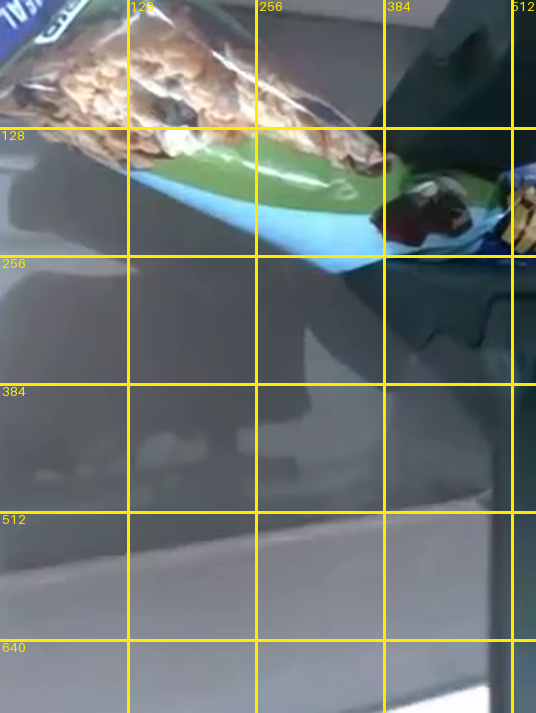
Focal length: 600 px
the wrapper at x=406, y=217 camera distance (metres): 0.082
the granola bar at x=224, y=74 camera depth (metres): 0.073
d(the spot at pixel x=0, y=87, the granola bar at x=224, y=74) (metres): 0.030
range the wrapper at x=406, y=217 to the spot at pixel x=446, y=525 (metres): 0.089
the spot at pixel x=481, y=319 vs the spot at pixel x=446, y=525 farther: spot at pixel x=446, y=525
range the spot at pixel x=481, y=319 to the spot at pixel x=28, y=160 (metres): 0.097
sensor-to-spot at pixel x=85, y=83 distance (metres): 0.073
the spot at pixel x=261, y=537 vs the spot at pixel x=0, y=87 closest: spot at pixel x=0, y=87
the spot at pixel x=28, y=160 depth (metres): 0.117
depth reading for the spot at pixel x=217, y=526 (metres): 0.129
